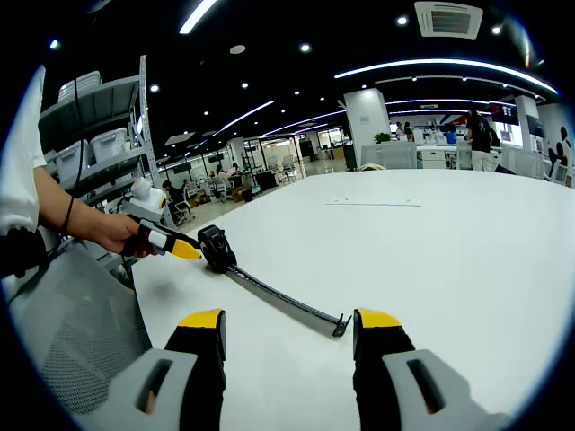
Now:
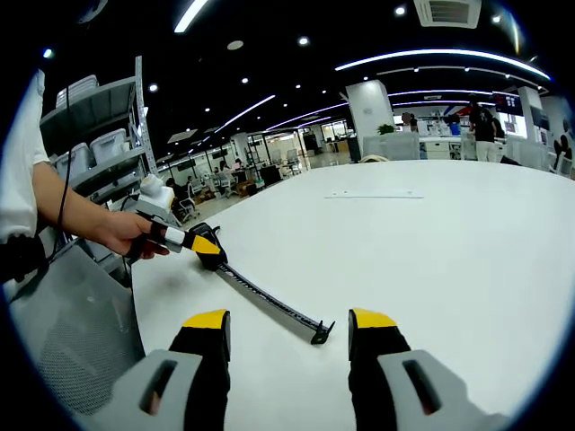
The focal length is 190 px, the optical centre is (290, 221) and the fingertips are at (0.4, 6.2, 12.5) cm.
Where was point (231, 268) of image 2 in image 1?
[241, 269]
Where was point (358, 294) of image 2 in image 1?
[365, 294]
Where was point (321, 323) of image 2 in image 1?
[341, 317]
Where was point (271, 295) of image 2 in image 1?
[285, 295]
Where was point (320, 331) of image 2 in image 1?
[340, 325]
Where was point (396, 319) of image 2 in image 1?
[400, 319]
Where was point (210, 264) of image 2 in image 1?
[219, 266]
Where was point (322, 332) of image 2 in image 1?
[342, 325]
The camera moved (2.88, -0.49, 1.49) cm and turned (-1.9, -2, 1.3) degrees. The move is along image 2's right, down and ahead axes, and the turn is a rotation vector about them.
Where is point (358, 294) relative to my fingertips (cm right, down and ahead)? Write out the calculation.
In image 1: (365, 294)
Lens distortion: too large to triangulate
Depth ≈ 19.9 cm
Right of the camera ≈ 8.0 cm
Down from the camera ≈ 8.5 cm
Offset = (right, down, depth) - fingertips = (8.0, 8.5, 19.9) - (0.4, 6.2, 12.5) = (7.6, 2.3, 7.4) cm
Is that point where the fingertips would close? no
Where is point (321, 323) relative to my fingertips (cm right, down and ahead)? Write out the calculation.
In image 1: (341, 317)
Lens distortion: too large to triangulate
Depth ≈ 14.7 cm
Right of the camera ≈ 2.7 cm
Down from the camera ≈ 8.8 cm
Offset = (right, down, depth) - fingertips = (2.7, 8.8, 14.7) - (0.4, 6.2, 12.5) = (2.3, 2.6, 2.2) cm
Is that point where the fingertips would close? no
